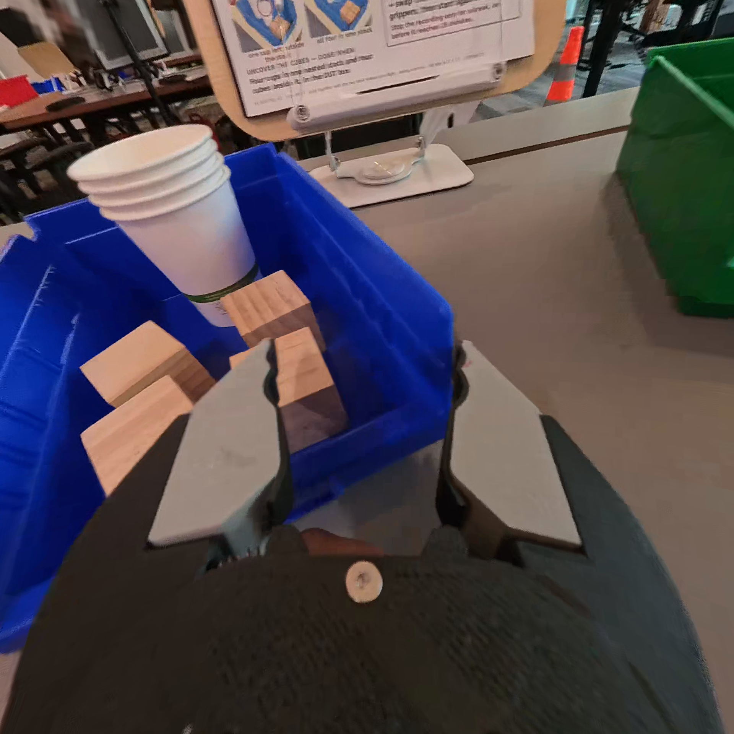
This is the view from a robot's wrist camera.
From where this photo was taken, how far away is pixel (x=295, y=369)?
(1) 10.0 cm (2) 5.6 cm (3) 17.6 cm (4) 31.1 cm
3

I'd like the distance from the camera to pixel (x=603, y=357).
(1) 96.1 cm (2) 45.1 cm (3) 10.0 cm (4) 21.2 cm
4

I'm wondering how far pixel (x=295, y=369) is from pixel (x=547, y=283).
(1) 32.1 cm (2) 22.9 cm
2

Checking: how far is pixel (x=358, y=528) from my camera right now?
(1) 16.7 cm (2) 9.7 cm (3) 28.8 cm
1

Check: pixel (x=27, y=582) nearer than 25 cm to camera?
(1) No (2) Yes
2

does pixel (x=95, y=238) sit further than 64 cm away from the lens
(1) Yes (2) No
2

